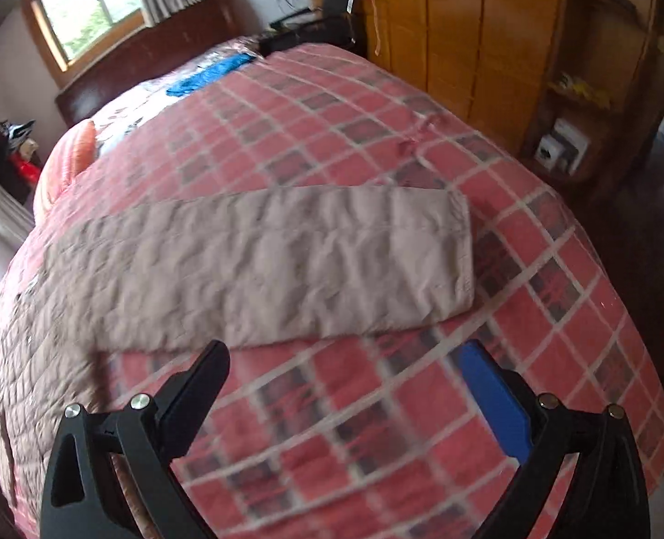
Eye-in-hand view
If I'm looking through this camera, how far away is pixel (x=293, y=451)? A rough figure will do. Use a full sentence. Pixel (x=293, y=451) lies at roughly 0.16 meters from the camera.
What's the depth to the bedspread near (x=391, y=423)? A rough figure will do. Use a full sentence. The picture puts the bedspread near (x=391, y=423) at a depth of 0.16 meters.
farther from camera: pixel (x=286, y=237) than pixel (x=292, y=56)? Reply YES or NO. NO.
